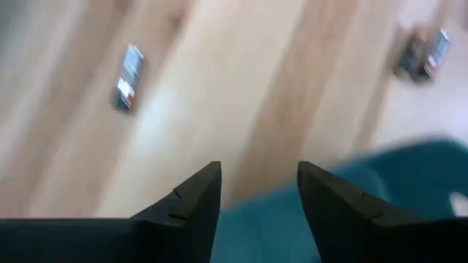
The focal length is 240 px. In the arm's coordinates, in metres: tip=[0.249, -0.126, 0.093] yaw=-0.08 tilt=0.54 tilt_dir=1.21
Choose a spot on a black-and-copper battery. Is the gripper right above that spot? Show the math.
Black-and-copper battery: pixel (132, 66)
Going straight down, the gripper lands at: (231, 175)
Gap right in the image ≈ -0.081 m
Gap up in the image ≈ 0.088 m
Image right, in the arm's axes = (cos(yaw), sin(yaw)) = (cos(-0.08), sin(-0.08)) = (0.997, -0.080)
Image up, in the arm's axes = (-sin(yaw), cos(yaw)) = (0.080, 0.997)
Move = gap right × image right + gap up × image up = -0.081 × (0.997, -0.080) + 0.088 × (0.080, 0.997) = (-0.074, 0.094) m
New position = tip + move = (0.249, -0.126) + (-0.074, 0.094) = (0.175, -0.032) m
Distance to move = √((-0.074)² + 0.094²) = 0.120 m
Lined up (within 0.02 m)? 0.120 ≥ 0.02, so no
